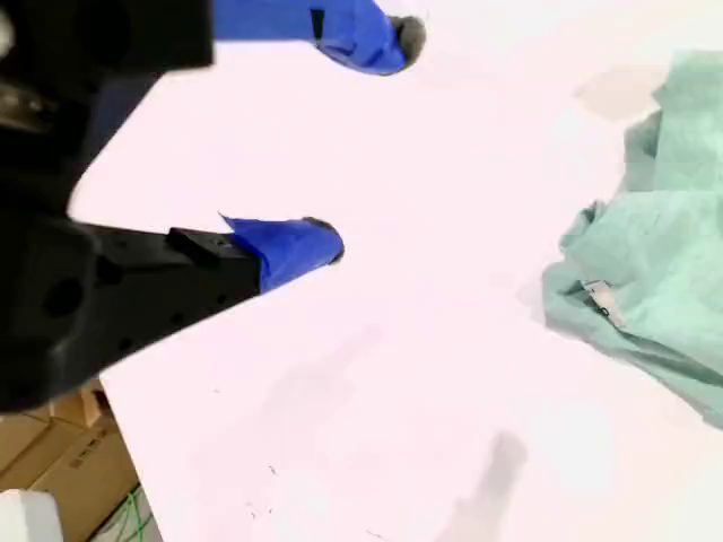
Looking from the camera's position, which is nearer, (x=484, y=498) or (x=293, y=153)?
(x=484, y=498)

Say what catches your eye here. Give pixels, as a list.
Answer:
- small neck label [599,296]

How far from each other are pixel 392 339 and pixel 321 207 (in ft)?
0.429

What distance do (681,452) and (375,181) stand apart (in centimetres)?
22.6

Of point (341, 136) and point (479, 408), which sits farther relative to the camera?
point (341, 136)

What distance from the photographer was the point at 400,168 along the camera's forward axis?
31.0 centimetres

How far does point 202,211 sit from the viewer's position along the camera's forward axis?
468 mm

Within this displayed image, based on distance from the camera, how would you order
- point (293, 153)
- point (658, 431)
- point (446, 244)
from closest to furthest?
point (658, 431)
point (446, 244)
point (293, 153)

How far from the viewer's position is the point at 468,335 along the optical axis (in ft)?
0.810

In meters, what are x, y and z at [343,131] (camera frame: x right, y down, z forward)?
(-0.032, -0.106, 0.359)

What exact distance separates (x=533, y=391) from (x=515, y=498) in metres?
0.049

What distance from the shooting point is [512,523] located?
8.27 inches

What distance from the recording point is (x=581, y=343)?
21.2cm

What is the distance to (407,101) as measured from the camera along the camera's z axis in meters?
0.323

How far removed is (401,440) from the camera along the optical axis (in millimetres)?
256

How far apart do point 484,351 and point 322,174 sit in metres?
0.198

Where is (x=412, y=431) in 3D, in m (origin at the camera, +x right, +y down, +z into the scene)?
(0.013, 0.097, 0.253)

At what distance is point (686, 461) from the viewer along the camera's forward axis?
0.178 m
